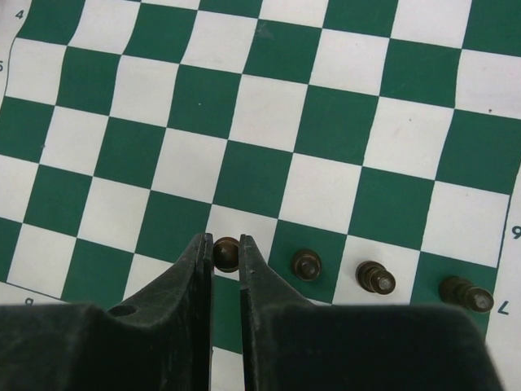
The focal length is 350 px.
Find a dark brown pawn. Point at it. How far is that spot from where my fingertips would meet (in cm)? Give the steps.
Where the fingertips would meet: pixel (227, 242), depth ≈ 14.9 cm
Dark brown pawn: pixel (459, 292), depth ≈ 15.9 cm
Ahead = object depth - fingertip depth = 15.9 - 14.9 = 1.0 cm
Right of the fingertips ≈ 10.5 cm
Down from the fingertips ≈ 2.4 cm
Straight-line distance = √(ahead² + right² + down²) = √(1.0² + 10.5² + 2.4²) = 10.8 cm
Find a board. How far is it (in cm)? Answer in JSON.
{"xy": [344, 128], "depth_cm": 18.9}
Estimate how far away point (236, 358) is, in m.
0.186
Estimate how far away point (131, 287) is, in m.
0.198
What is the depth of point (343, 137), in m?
0.189
